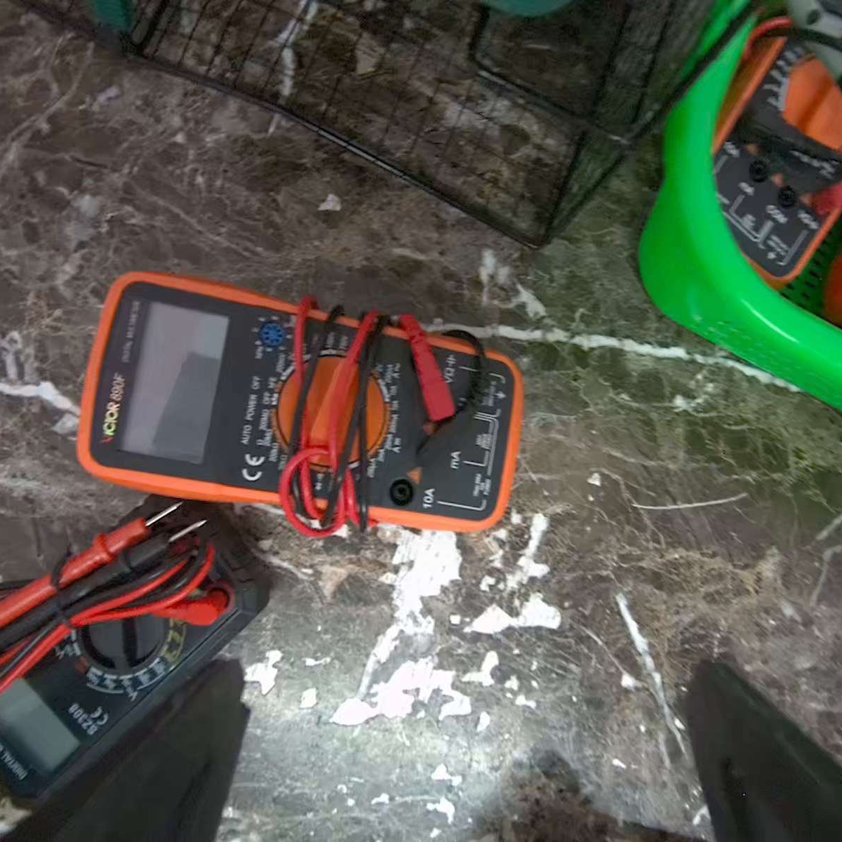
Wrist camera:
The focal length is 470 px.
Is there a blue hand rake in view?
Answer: No
lateral offset of the orange multimeter @ 311,413 from the gripper fingers? Answer in mm. Tell me briefly. Don't guess: give "n/a" if it isn't shown.
Answer: Should be 60 mm left.
